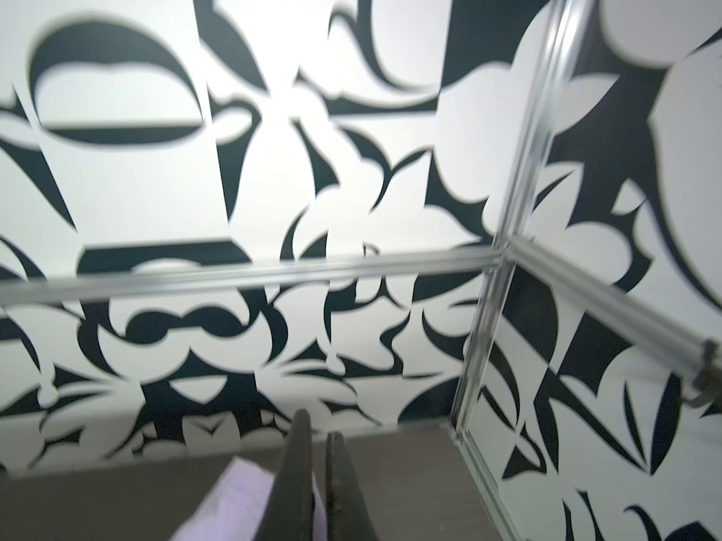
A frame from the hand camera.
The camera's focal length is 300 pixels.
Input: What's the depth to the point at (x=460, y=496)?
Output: 24.1 in
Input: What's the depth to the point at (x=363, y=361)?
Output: 26.3 in
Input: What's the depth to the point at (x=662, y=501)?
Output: 14.7 in
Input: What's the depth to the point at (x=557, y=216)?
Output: 19.3 in
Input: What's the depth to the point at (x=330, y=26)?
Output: 15.5 in
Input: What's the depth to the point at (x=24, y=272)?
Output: 17.3 in
